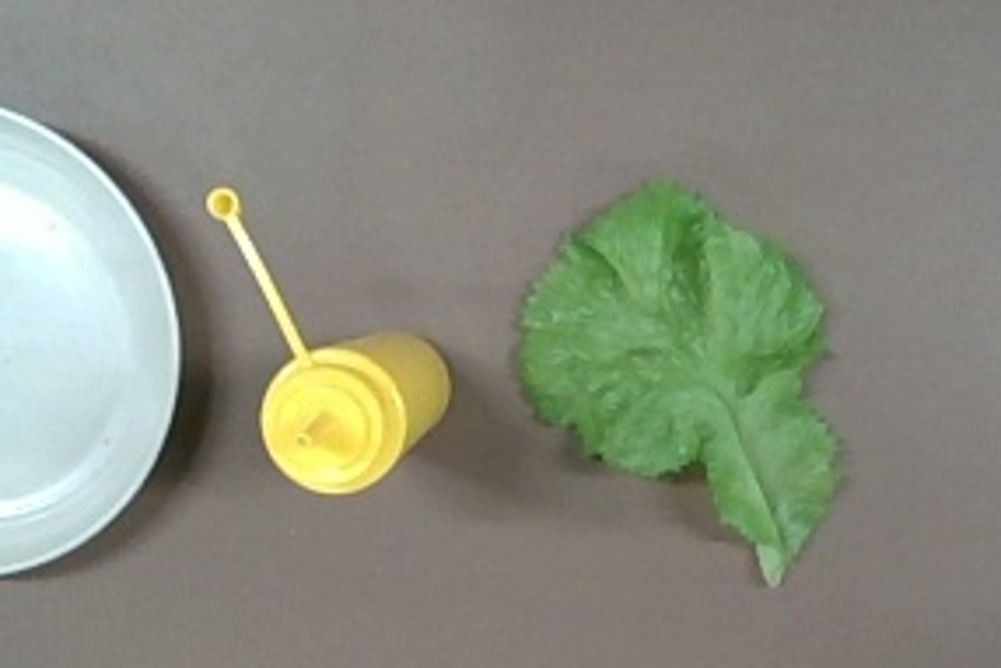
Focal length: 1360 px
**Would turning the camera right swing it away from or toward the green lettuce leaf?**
toward

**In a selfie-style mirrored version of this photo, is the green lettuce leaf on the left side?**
yes

